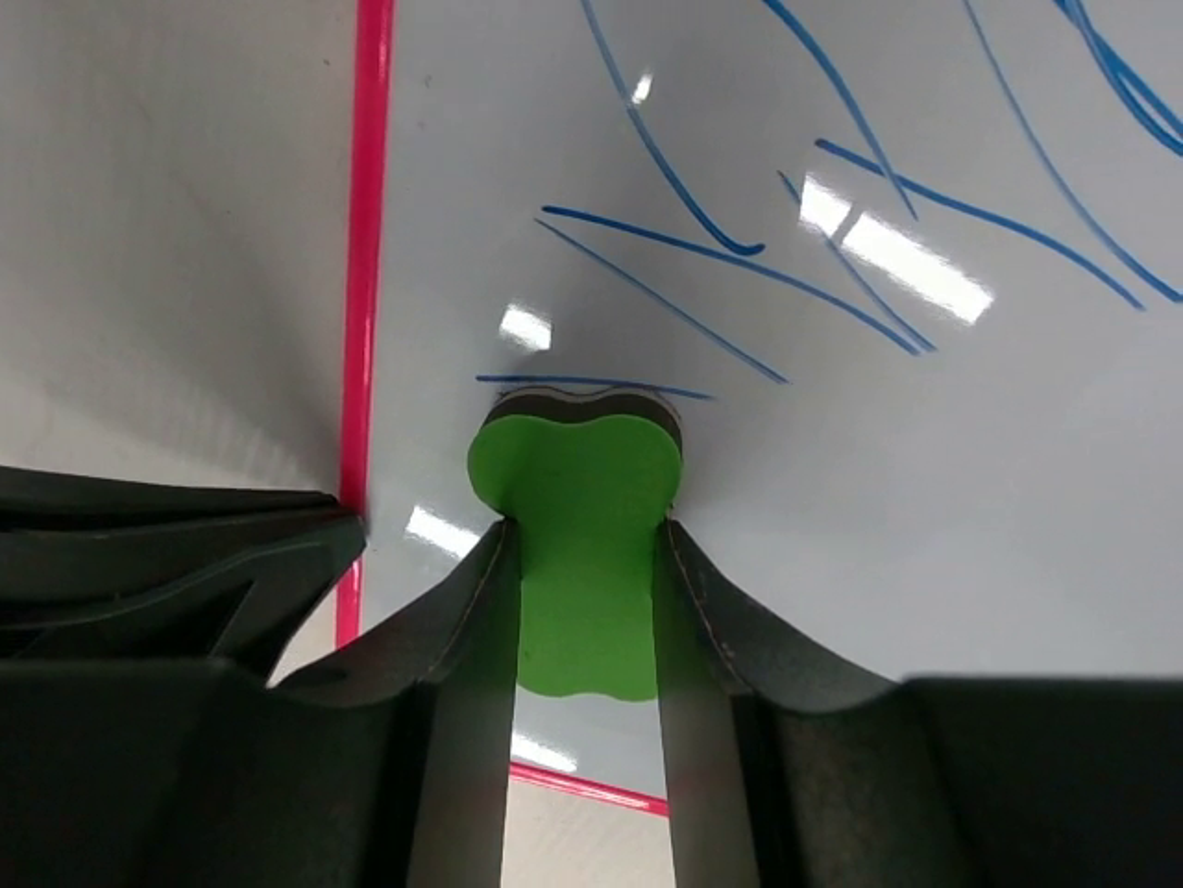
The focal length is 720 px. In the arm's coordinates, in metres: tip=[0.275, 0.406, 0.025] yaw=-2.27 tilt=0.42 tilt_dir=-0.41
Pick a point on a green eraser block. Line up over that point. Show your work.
Green eraser block: at (575, 509)
Spot straight below the gripper: (587, 539)
Gap right in the picture: about -0.001 m
Gap up in the picture: about 0.009 m
Picture right, in the arm's axes = (cos(yaw), sin(yaw)) = (cos(-2.27), sin(-2.27)) = (-0.644, -0.765)
Picture up, in the arm's axes = (-sin(yaw), cos(yaw)) = (0.765, -0.644)
Move = gap right * picture right + gap up * picture up = -0.001 * (-0.644, -0.765) + 0.009 * (0.765, -0.644) = (0.008, -0.005) m
Target = tip + move = (0.275, 0.406) + (0.008, -0.005) = (0.283, 0.401) m
Distance to move = sqrt(0.008^2 + (-0.005)^2) = 0.009 m
Lined up before the move (within 0.02 m)? 0.009 < 0.02, so yes
